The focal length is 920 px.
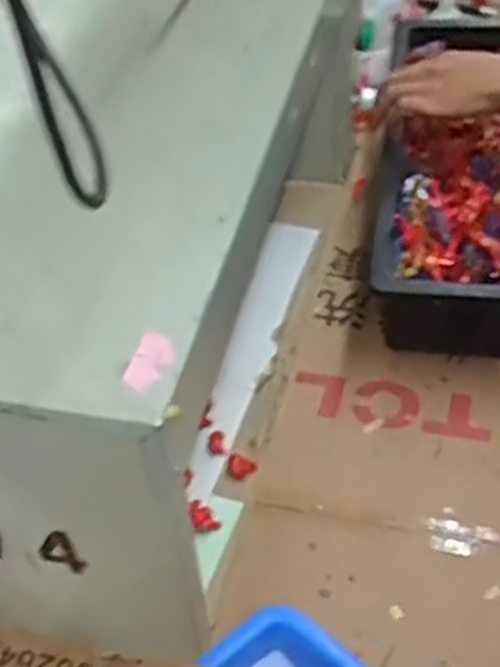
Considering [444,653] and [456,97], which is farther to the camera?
[456,97]

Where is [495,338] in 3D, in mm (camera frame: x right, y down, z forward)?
(209, 7, 802)

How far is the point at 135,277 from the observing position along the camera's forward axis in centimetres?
52.3

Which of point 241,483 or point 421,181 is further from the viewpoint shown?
point 421,181

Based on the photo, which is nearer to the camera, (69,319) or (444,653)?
(69,319)

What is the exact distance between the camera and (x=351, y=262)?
938 millimetres

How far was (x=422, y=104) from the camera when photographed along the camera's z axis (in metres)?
0.86

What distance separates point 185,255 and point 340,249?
440 mm

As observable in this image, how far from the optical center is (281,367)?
32.36 inches

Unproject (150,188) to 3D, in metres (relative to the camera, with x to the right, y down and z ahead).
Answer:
(-0.061, -0.087, 0.573)

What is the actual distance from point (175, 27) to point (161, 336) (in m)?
0.33

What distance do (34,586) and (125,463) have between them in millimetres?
185

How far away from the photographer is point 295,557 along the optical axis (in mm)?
697

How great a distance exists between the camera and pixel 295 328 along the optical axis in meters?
0.86

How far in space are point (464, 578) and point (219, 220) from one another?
1.086ft

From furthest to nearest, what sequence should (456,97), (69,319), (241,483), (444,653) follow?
(456,97)
(241,483)
(444,653)
(69,319)

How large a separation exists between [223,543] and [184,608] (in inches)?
4.59

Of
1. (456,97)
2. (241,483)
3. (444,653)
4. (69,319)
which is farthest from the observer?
(456,97)

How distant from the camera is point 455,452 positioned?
759 millimetres

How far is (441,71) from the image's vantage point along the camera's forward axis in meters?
0.86

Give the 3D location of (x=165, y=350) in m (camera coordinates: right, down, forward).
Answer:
(-0.044, 0.009, 0.477)

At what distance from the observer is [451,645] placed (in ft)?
2.09

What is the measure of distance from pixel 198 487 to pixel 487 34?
65.4 cm
